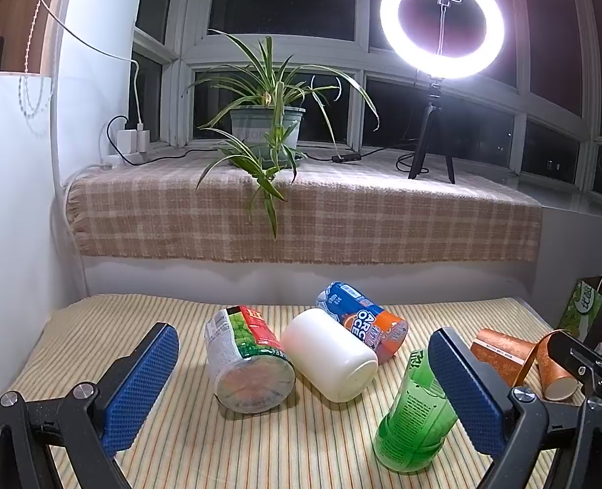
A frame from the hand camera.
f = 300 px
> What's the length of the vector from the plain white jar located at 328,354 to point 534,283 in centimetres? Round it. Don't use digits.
sixty centimetres
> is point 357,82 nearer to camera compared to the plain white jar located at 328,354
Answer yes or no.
no
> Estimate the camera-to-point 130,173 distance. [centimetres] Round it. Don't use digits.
forty-five centimetres
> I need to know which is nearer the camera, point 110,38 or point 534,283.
point 110,38
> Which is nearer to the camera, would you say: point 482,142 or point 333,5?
point 333,5
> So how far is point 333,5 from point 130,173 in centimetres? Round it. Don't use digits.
one hundred three centimetres
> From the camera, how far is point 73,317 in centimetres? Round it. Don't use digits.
thirty-seven centimetres
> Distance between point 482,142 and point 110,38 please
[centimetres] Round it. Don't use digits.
one hundred forty-eight centimetres
